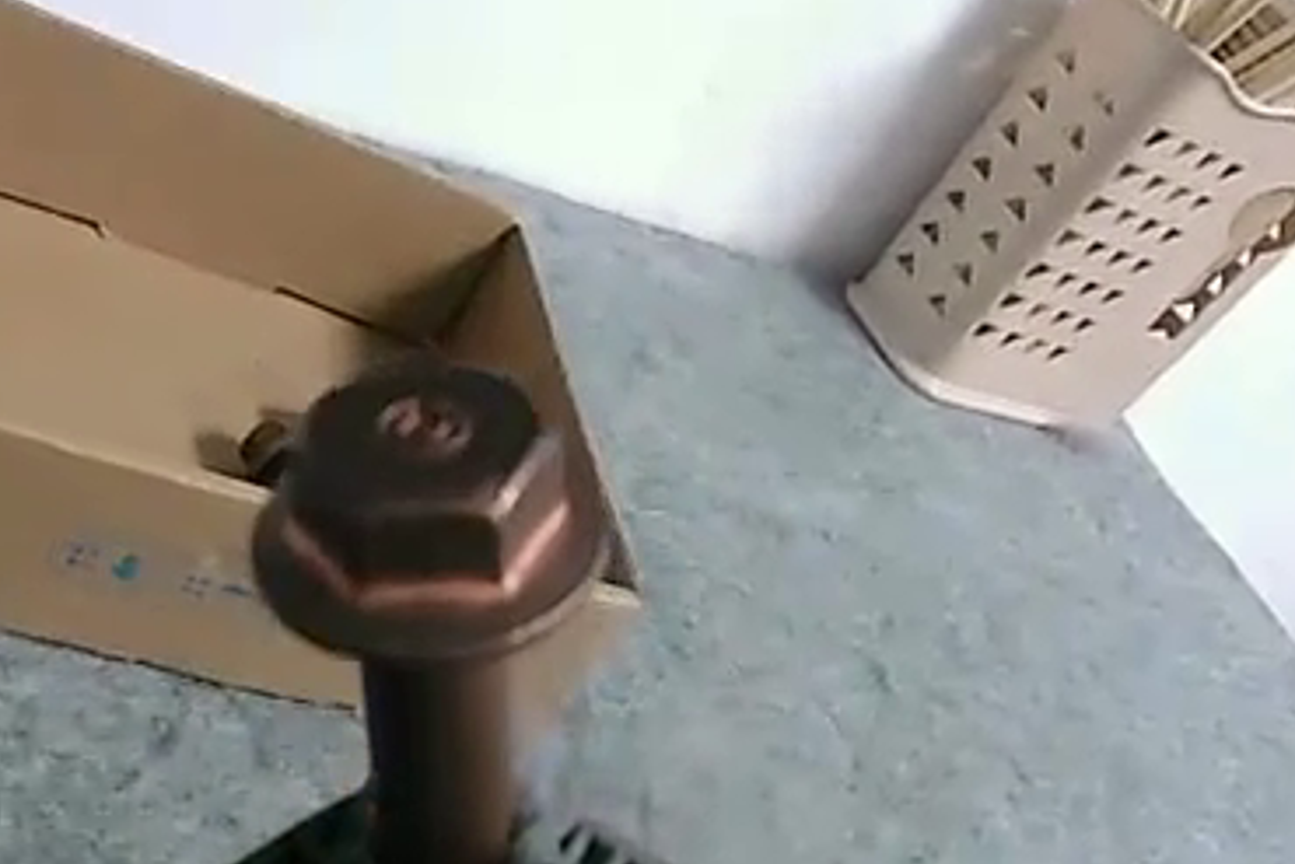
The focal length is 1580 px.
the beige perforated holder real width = 15.0 centimeters
